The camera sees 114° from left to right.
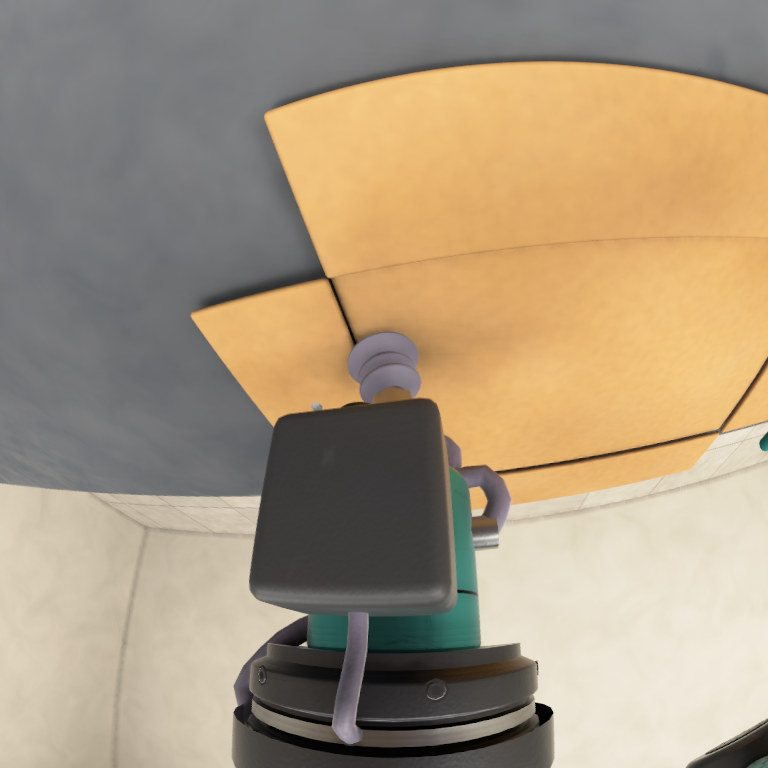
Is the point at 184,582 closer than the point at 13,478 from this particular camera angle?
No

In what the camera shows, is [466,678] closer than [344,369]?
Yes

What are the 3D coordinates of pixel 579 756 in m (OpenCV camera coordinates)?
(1.222, 2.329, 1.368)

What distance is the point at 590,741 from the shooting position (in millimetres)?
1415

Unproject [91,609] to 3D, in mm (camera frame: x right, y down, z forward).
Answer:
(-2495, 1924, 2215)

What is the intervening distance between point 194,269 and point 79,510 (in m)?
3.59

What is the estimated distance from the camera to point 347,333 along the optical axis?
0.12 m

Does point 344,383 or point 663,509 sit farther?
point 663,509

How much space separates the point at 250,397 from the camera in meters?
0.15

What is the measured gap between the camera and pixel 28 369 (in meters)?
0.15

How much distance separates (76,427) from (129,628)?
3.86 metres

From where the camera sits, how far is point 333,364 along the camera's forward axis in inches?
5.25

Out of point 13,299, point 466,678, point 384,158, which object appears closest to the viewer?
point 466,678

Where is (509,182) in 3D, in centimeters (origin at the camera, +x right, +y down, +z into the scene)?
(3.0, -4.9, 8.1)

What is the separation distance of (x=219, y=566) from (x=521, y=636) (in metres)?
2.42

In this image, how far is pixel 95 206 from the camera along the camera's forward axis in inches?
3.43

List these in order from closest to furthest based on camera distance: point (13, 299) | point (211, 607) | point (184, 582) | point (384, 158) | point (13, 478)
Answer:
point (384, 158), point (13, 299), point (13, 478), point (211, 607), point (184, 582)

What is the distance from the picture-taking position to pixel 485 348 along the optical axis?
13.0 cm

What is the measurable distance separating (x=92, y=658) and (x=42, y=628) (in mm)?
588

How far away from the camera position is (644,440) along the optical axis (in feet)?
0.59

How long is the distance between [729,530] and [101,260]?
3.49 m

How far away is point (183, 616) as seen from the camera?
254.3 centimetres

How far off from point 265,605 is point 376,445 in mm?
3123
